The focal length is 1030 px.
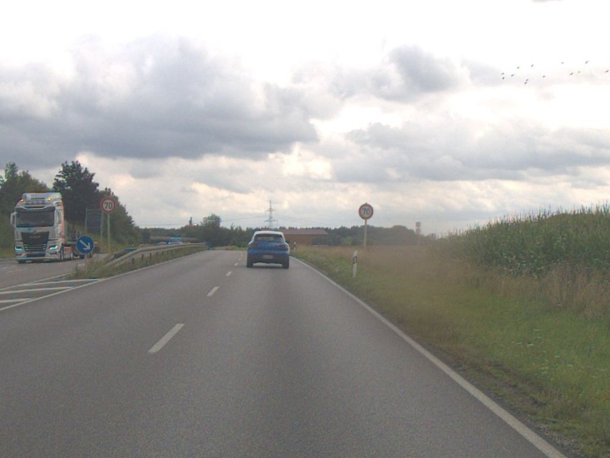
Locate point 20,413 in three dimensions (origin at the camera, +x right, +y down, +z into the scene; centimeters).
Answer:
(-247, 151, 891)

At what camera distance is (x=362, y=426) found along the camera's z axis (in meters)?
8.37

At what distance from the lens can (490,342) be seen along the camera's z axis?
14.6 meters

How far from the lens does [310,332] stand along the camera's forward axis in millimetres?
16249

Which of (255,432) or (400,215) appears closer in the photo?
(255,432)

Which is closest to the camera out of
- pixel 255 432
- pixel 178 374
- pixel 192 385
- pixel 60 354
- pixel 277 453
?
pixel 277 453

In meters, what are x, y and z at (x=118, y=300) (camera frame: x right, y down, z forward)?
(-4.18, 1.52, 23.03)

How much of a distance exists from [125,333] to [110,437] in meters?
7.98

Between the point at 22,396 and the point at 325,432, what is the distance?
320 cm

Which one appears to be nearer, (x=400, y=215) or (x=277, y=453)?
(x=277, y=453)

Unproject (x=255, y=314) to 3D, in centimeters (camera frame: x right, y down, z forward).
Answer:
(-95, 155, 1952)

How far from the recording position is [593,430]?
27.6 feet

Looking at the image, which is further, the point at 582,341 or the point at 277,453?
the point at 582,341

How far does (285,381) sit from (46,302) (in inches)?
501

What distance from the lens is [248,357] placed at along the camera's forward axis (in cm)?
1285

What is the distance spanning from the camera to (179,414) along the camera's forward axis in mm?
8833

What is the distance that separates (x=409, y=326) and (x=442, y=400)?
8066mm

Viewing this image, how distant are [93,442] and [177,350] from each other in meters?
5.85

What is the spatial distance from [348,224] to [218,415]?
33.0 meters

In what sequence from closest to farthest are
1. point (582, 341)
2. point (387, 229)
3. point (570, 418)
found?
point (570, 418)
point (582, 341)
point (387, 229)

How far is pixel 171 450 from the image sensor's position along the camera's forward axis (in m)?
7.37

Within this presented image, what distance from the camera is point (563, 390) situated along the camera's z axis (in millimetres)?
10636

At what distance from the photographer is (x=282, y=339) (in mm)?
15014
